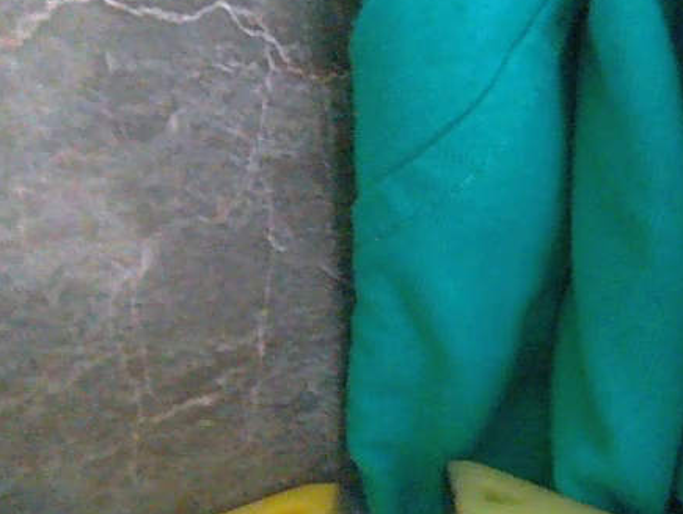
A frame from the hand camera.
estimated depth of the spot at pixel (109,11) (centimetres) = 6.2
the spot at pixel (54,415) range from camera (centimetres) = 6.6
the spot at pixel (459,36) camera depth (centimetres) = 7.0
